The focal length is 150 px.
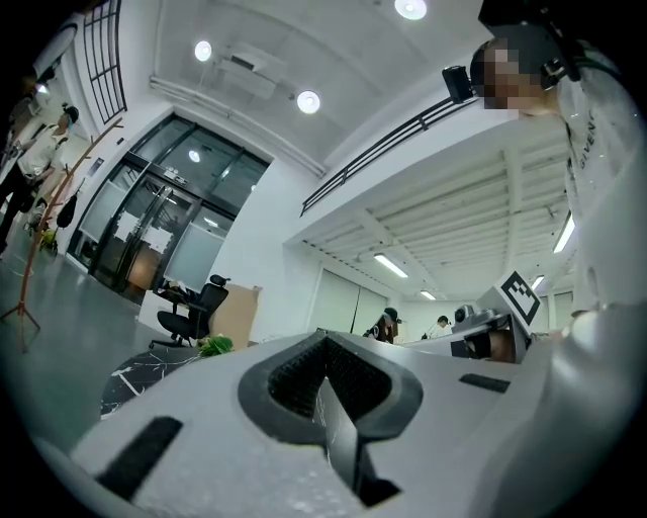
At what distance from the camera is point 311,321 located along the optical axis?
12.043ft

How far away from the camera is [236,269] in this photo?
2.780 metres

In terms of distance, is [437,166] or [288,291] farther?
[288,291]

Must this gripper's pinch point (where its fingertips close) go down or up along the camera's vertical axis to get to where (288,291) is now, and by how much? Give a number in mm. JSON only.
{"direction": "down", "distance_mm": 705}

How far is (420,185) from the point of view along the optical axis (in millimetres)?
1572

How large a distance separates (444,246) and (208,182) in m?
5.246

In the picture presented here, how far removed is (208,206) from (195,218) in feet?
1.279

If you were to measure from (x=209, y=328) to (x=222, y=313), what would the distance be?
1.055 m

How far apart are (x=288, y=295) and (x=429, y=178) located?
3.257 meters

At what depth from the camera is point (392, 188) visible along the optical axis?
1.490 m

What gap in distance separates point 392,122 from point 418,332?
624.0cm

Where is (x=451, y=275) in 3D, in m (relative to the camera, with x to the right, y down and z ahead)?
(3.269, 0.454, 3.272)

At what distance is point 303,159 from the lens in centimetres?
385.4

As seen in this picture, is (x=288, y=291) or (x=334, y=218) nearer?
(x=334, y=218)

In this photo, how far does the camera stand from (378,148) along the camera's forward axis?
208.0cm

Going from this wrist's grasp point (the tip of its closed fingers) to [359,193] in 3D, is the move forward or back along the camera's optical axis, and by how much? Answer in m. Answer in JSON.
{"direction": "forward", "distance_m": 1.604}

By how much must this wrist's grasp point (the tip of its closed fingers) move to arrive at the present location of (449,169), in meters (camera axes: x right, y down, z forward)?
(1.336, -1.011, 1.128)

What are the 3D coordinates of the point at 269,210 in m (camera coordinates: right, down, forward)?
(-1.293, -1.108, 3.381)

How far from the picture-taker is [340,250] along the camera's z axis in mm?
3696

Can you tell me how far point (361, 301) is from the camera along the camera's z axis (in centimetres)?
477.8

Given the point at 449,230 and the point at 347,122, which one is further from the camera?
the point at 347,122

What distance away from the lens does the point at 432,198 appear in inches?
65.70

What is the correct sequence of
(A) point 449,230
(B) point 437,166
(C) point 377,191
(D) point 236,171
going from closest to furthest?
(B) point 437,166
(C) point 377,191
(A) point 449,230
(D) point 236,171

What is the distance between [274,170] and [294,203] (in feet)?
3.565

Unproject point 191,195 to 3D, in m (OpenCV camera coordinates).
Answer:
(-2.986, -1.403, 2.649)

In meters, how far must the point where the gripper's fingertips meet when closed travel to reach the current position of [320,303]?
3.971

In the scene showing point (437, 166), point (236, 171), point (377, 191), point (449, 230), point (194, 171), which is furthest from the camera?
point (236, 171)
